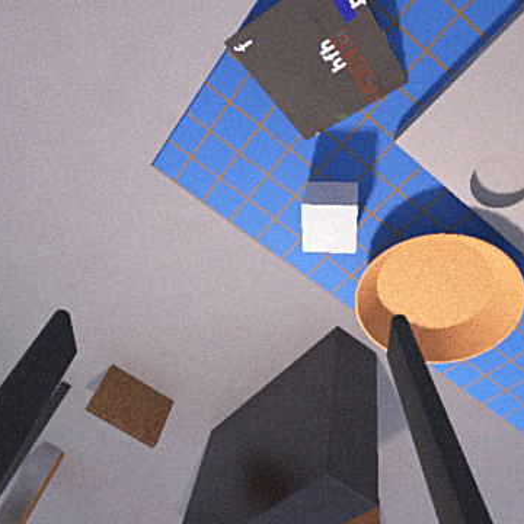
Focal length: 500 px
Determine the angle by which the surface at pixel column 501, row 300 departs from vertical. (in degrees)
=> approximately 34°
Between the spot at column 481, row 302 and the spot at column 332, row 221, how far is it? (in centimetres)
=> approximately 18.2 cm
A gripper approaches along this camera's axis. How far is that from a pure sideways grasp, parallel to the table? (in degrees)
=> approximately 55°
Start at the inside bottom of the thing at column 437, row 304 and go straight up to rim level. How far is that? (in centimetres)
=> approximately 2.9 cm
